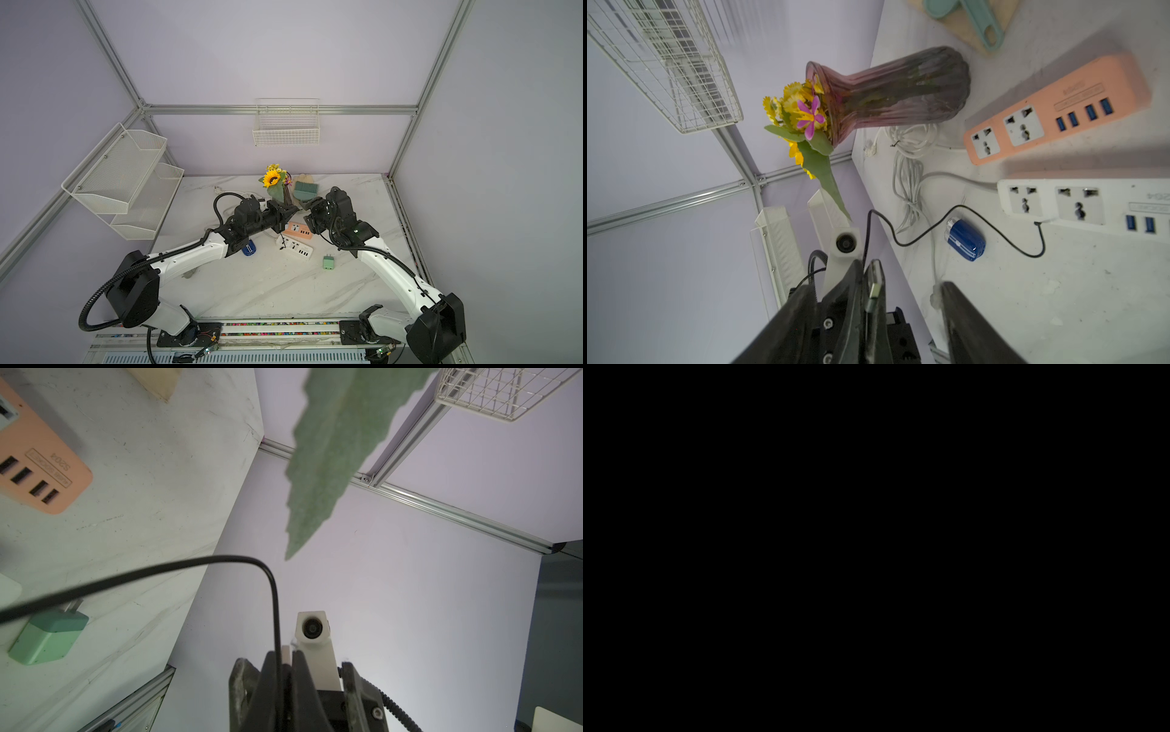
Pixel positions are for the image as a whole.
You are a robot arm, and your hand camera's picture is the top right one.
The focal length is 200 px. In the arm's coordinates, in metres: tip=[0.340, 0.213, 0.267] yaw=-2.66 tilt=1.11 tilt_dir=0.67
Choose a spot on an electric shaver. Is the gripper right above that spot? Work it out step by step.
Electric shaver: pixel (964, 240)
Spot straight below the gripper: (1122, 159)
Error right in the image ≈ -0.094 m
Error up in the image ≈ -0.198 m
Image right, in the arm's axes = (cos(yaw), sin(yaw)) = (cos(-2.66), sin(-2.66)) = (-0.886, -0.463)
Image up, in the arm's axes = (-sin(yaw), cos(yaw)) = (0.463, -0.886)
Move = error right × image right + error up × image up = -0.094 × (-0.886, -0.463) + (-0.198) × (0.463, -0.886) = (-0.008, 0.219) m
Goal = tip + move = (0.340, 0.213) + (-0.008, 0.219) = (0.332, 0.432) m
Length of the move = √((-0.008)² + 0.219²) = 0.219 m
Lined up (within 0.02 m)? 0.219 ≥ 0.02, so no
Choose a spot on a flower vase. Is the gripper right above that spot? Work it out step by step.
Flower vase: pixel (895, 91)
Spot straight below the gripper: (1122, 159)
Error right in the image ≈ -0.196 m
Error up in the image ≈ 0.025 m
Image right, in the arm's axes = (cos(yaw), sin(yaw)) = (cos(-2.66), sin(-2.66)) = (-0.886, -0.463)
Image up, in the arm's axes = (-sin(yaw), cos(yaw)) = (0.463, -0.886)
Move = error right × image right + error up × image up = -0.196 × (-0.886, -0.463) + 0.025 × (0.463, -0.886) = (0.185, 0.069) m
Goal = tip + move = (0.340, 0.213) + (0.185, 0.069) = (0.525, 0.282) m
Length of the move = √(0.185² + 0.069²) = 0.197 m
Lined up (within 0.02 m)? 0.197 ≥ 0.02, so no
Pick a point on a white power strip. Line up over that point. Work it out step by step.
White power strip: pixel (1078, 205)
Spot straight below the gripper: (1122, 159)
Error right in the image ≈ -0.001 m
Error up in the image ≈ -0.042 m
Image right, in the arm's axes = (cos(yaw), sin(yaw)) = (cos(-2.66), sin(-2.66)) = (-0.886, -0.463)
Image up, in the arm's axes = (-sin(yaw), cos(yaw)) = (0.463, -0.886)
Move = error right × image right + error up × image up = -0.001 × (-0.886, -0.463) + (-0.042) × (0.463, -0.886) = (-0.019, 0.038) m
Goal = tip + move = (0.340, 0.213) + (-0.019, 0.038) = (0.321, 0.251) m
Length of the move = √((-0.019)² + 0.038²) = 0.042 m
Already lined up (within 0.02 m)? 0.042 ≥ 0.02, so no
